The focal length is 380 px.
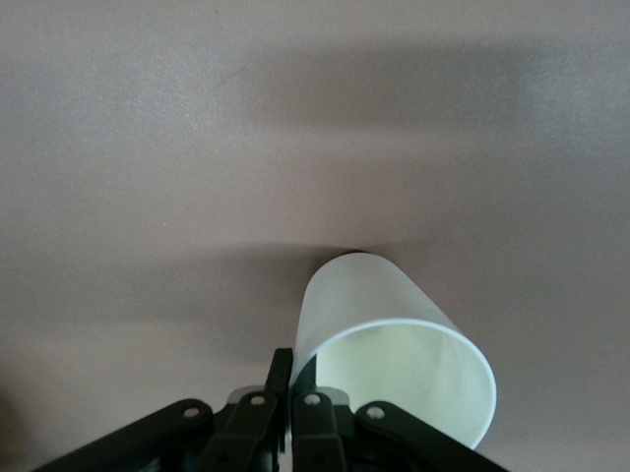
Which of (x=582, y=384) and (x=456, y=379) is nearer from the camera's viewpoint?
(x=456, y=379)

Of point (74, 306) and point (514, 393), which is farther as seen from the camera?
point (514, 393)

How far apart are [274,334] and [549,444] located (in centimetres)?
20.2

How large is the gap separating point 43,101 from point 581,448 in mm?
376

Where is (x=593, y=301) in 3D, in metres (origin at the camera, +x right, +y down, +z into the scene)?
(0.157, 0.035, 0.216)

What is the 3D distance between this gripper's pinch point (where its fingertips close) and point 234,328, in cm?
6.7

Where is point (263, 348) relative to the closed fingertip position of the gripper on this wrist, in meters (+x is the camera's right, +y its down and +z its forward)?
(-0.022, 0.001, 0.060)

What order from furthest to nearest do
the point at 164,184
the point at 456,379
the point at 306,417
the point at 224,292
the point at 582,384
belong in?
the point at 582,384 > the point at 224,292 > the point at 164,184 > the point at 456,379 > the point at 306,417

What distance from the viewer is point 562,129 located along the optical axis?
183 millimetres

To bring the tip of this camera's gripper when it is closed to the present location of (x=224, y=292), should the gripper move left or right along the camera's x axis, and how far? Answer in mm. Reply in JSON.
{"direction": "left", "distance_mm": 41}

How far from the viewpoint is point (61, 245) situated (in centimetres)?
20.0

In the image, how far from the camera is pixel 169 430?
0.103 metres

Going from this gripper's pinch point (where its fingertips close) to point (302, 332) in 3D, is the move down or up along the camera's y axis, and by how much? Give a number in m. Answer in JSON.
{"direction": "up", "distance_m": 0.027}

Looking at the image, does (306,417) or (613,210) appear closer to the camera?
(306,417)

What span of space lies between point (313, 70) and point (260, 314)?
0.130 meters

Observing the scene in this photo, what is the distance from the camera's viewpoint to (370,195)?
19.3 cm

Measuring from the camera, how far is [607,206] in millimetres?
196

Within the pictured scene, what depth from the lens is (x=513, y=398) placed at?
0.240 meters

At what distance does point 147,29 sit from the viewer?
166mm

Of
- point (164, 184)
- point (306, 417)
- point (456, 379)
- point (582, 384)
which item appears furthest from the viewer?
point (582, 384)

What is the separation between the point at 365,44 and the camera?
169 millimetres

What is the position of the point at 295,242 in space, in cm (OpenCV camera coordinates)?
(-1.2, 0.1, 20.1)

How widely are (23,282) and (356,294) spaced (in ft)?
0.617

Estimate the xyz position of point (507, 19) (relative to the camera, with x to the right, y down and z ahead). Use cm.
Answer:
(8.3, -9.7, 16.6)

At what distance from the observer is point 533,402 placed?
0.791 ft

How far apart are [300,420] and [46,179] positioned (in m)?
0.173

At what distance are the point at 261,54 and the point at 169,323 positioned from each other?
0.151 m
